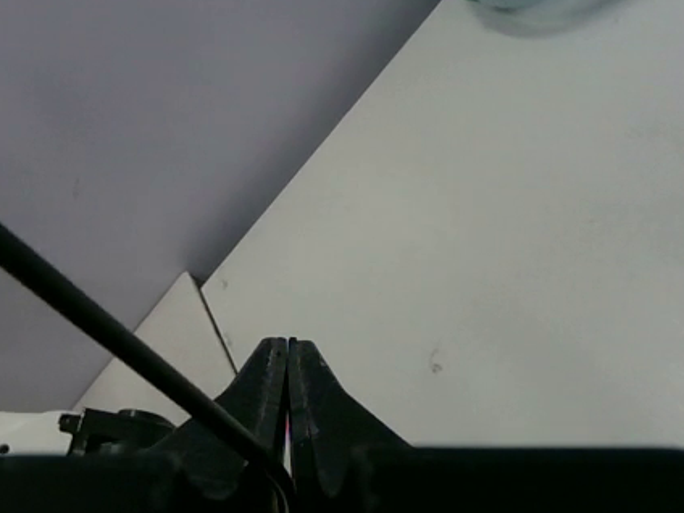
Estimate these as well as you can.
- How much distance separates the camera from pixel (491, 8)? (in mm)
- 553 mm
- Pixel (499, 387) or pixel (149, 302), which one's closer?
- pixel (499, 387)
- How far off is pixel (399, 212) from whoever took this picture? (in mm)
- 511 mm
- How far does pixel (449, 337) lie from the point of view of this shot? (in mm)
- 423 mm
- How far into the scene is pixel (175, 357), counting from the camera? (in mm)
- 618 mm
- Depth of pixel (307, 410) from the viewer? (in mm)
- 97 mm
